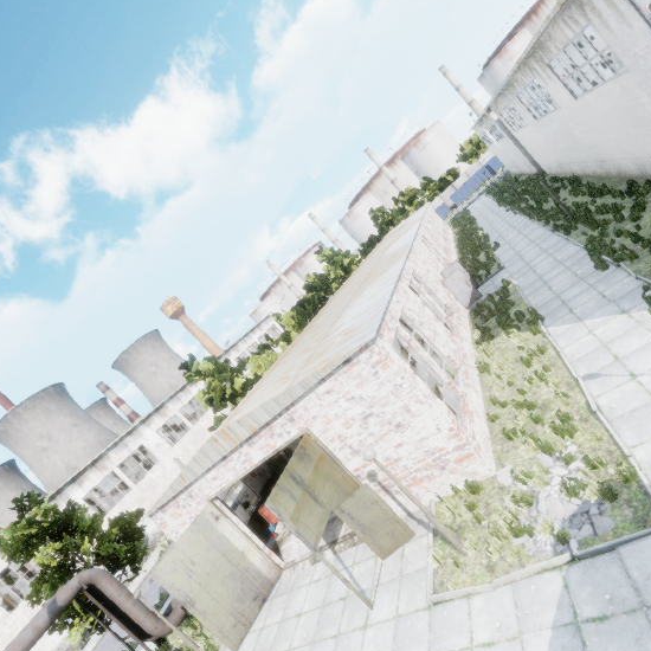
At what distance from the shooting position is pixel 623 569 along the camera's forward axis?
633cm

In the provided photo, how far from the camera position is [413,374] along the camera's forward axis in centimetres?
1038

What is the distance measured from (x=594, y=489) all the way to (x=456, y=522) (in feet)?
11.4

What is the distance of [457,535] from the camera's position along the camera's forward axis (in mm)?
9446

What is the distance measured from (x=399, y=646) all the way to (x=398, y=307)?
9230mm

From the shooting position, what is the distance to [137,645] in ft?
62.3

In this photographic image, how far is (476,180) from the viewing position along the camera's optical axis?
223 ft

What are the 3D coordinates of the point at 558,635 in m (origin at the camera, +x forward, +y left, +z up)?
(6.21, -3.79, -5.08)

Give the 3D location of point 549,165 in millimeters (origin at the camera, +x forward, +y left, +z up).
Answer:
(30780, -17621, 12590)

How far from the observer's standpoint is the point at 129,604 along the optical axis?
569 inches

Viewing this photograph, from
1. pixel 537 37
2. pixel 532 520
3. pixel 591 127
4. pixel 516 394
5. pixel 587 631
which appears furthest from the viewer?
pixel 591 127

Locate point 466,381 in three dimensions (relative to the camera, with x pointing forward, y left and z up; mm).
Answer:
(13488, -4962, -2007)

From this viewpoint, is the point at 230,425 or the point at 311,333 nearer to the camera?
the point at 230,425

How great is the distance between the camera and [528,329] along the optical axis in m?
14.3

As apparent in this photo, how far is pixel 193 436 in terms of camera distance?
144ft

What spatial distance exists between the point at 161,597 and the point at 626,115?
106 ft

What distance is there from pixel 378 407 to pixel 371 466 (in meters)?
2.10

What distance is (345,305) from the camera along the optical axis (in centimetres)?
1780

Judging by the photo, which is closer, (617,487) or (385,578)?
(617,487)

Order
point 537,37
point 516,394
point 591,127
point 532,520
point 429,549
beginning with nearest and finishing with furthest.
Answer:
point 532,520 < point 429,549 < point 516,394 < point 537,37 < point 591,127

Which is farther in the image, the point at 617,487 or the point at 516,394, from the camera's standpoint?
the point at 516,394

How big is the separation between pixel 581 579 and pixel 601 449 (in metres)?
2.94

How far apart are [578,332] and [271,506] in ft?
35.9
